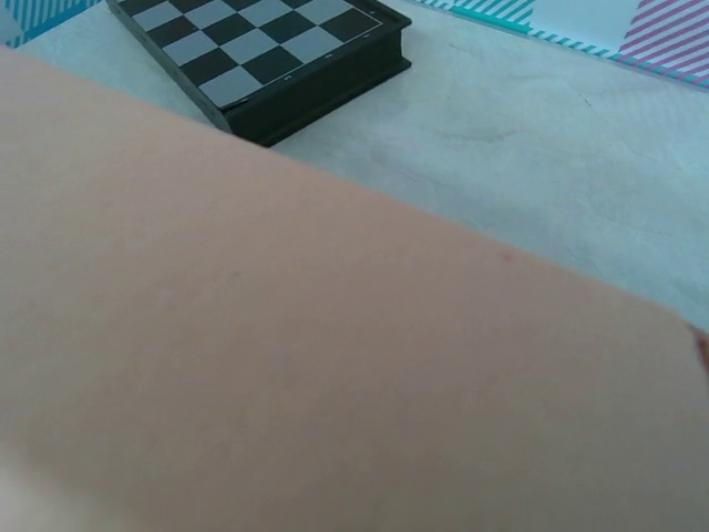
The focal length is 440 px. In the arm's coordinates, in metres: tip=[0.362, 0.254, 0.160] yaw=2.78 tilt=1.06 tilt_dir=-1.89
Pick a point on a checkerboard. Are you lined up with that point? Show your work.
Checkerboard: pixel (235, 49)
Going straight down, the gripper lands at: (380, 506)
Gap right in the picture ≈ -0.108 m
Gap up in the picture ≈ 0.345 m
Picture right, in the arm's axes = (cos(yaw), sin(yaw)) = (cos(2.78), sin(2.78)) = (-0.935, 0.354)
Picture up, in the arm's axes = (-sin(yaw), cos(yaw)) = (-0.354, -0.935)
Move = gap right × picture right + gap up × picture up = -0.108 × (-0.935, 0.354) + 0.345 × (-0.354, -0.935) = (-0.021, -0.361) m
Target = tip + move = (0.362, 0.254) + (-0.021, -0.361) = (0.341, -0.107) m
Length of the move = √((-0.021)² + (-0.361)²) = 0.362 m
Lined up (within 0.02 m)? 0.362 ≥ 0.02, so no
